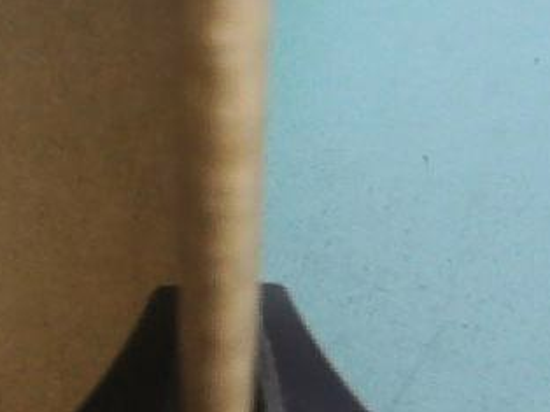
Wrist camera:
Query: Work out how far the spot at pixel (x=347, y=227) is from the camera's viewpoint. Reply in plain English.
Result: Seen from the camera, the spot at pixel (x=347, y=227) lies at a depth of 45.6 centimeters.
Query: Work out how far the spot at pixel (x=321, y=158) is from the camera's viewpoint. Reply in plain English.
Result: Seen from the camera, the spot at pixel (x=321, y=158) lies at a depth of 47.1 centimeters.
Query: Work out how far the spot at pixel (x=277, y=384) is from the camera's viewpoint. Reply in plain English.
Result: Seen from the camera, the spot at pixel (x=277, y=384) lies at a depth of 9.3 centimeters.
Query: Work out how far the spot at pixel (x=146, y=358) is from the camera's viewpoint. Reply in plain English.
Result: Seen from the camera, the spot at pixel (x=146, y=358) lies at a depth of 9.7 centimeters.
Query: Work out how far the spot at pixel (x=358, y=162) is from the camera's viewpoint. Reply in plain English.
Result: Seen from the camera, the spot at pixel (x=358, y=162) lies at a depth of 47.0 centimeters.
